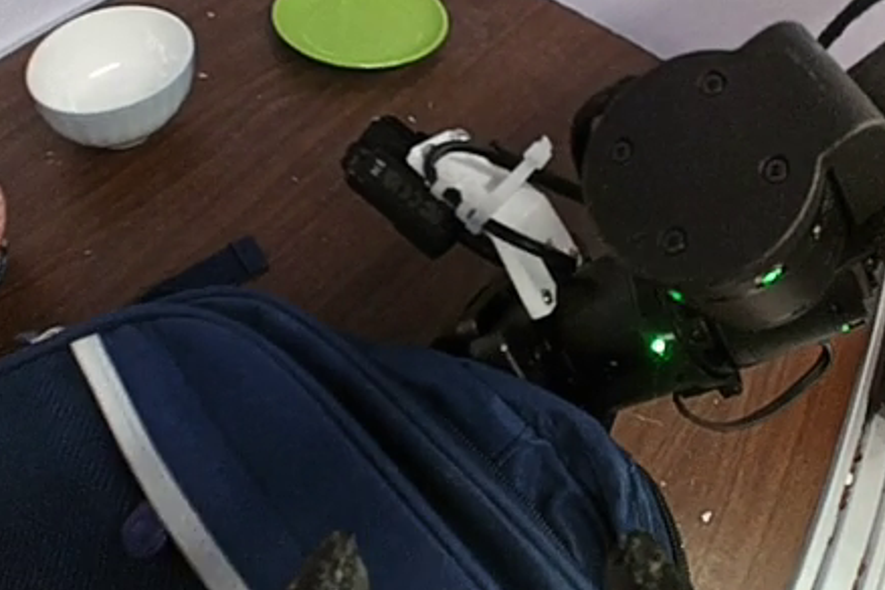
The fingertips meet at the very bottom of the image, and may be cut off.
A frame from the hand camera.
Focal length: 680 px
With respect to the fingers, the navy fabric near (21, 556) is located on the left.
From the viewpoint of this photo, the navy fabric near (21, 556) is 151 millimetres away.
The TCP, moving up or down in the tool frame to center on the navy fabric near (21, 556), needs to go 69 millimetres down.
